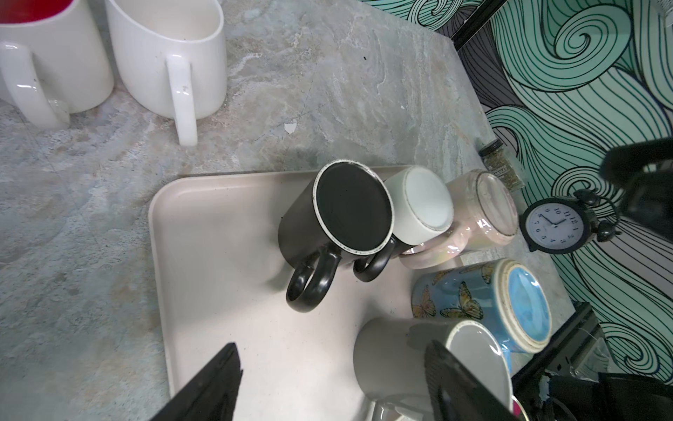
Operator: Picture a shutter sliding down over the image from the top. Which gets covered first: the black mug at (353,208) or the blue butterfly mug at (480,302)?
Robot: the black mug
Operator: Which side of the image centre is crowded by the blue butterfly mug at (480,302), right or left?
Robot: right
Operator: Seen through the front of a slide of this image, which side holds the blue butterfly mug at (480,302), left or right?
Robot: right
